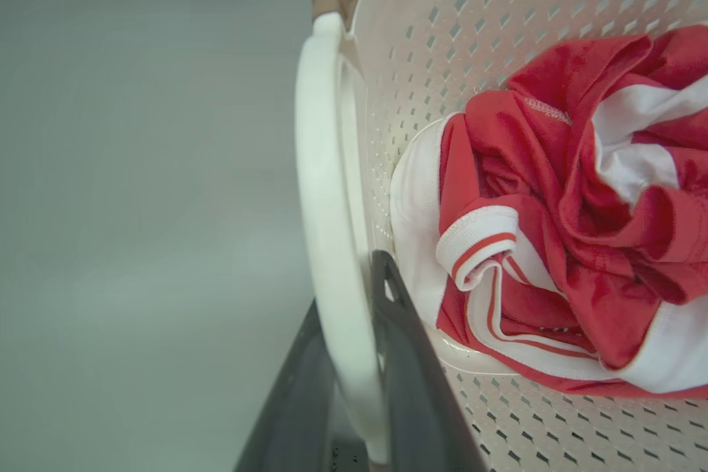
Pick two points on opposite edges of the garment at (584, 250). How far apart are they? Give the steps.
True size ~ 19.1 cm
Endpoints: (584, 40), (584, 392)
Size in the image = 392 - 40 = 352 px
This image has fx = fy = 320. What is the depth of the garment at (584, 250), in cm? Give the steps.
Depth = focal length * true size / size in the image = 320 * 19.1 / 352 = 17.4 cm
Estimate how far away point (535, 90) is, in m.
0.179
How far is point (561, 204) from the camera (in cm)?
16.0
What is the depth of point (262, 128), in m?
0.361
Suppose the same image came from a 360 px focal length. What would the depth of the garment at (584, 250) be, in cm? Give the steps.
Depth = focal length * true size / size in the image = 360 * 19.1 / 352 = 19.5 cm
